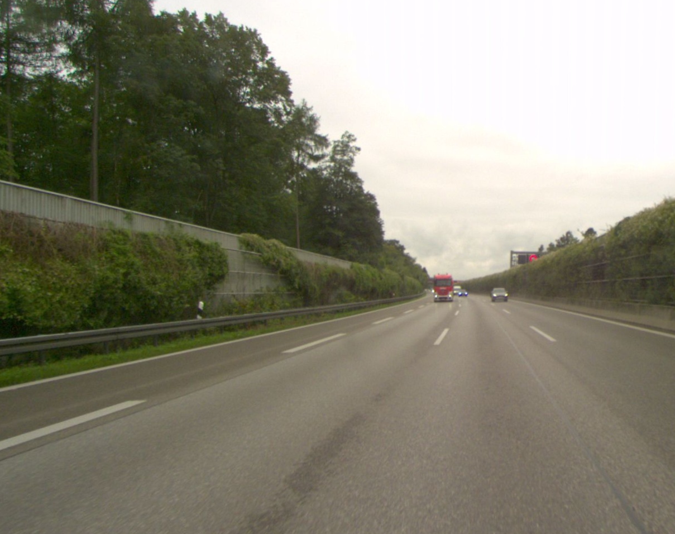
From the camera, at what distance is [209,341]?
19.0 metres

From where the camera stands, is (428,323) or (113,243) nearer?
(113,243)

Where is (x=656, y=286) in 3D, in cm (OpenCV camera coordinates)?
(1270, 71, 1774)

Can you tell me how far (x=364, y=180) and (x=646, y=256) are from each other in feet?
157

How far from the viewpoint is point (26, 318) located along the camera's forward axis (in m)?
13.7

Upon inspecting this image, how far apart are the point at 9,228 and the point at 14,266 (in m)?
1.18

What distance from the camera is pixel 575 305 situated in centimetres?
3003

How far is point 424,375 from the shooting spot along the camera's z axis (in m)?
9.84

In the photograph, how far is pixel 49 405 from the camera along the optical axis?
9.77 meters

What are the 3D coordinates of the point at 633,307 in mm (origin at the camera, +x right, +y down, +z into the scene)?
(12279, 1632, 18685)

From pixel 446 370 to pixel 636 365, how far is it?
3997mm

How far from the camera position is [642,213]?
19.7 m

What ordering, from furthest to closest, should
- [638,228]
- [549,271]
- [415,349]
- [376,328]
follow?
[549,271] > [376,328] > [638,228] > [415,349]

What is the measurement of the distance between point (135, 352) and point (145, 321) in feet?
5.07

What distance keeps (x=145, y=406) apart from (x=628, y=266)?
67.7 ft

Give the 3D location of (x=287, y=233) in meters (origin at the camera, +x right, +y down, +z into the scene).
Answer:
(-6.29, -5.06, 84.95)

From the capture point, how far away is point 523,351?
12.3 meters

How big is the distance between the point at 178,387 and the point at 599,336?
39.0 feet

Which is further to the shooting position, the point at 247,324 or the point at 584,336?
the point at 247,324

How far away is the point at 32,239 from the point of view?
49.2ft

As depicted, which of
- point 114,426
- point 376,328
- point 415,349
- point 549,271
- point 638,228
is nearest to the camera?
point 114,426

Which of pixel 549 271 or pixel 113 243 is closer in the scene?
pixel 113 243

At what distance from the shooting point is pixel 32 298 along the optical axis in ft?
45.5
